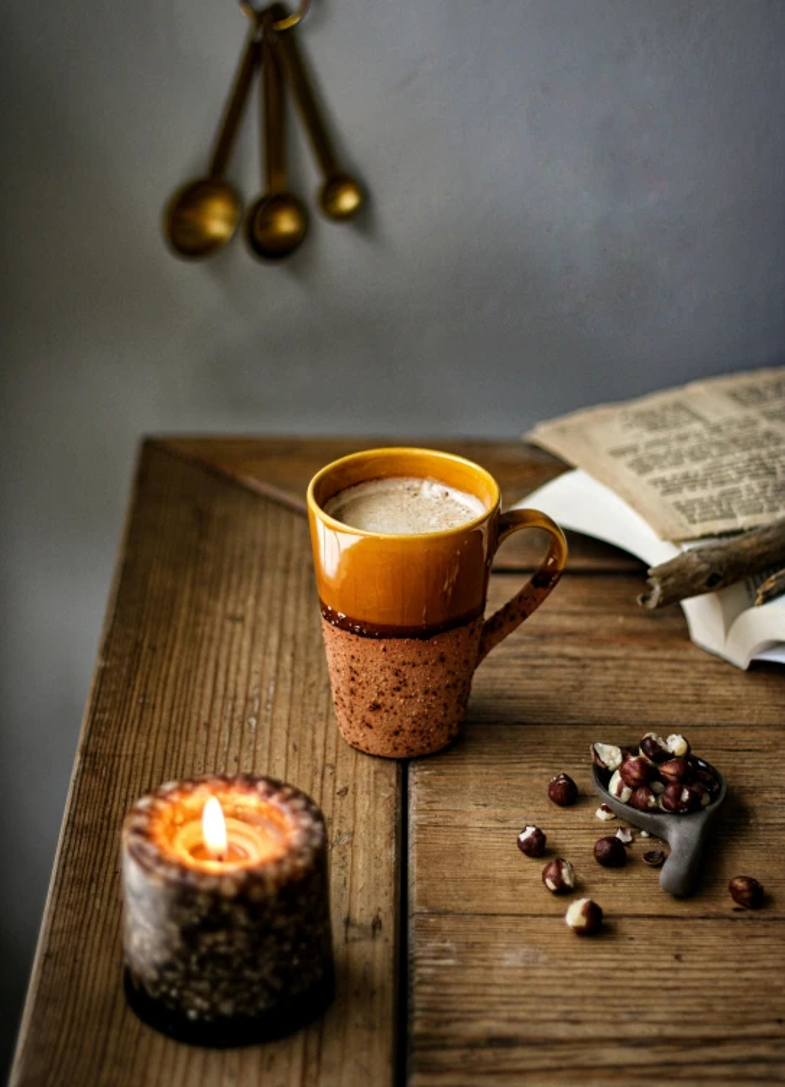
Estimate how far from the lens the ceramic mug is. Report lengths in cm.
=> 71.8 centimeters
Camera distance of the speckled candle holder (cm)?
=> 59.9 centimeters
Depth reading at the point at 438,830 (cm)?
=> 72.7 centimeters
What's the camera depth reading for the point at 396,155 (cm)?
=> 102.8 centimeters
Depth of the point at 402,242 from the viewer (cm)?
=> 105.6 centimeters
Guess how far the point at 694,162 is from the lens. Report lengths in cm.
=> 103.6 centimeters
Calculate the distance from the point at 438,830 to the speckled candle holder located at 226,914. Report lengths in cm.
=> 15.0 centimeters
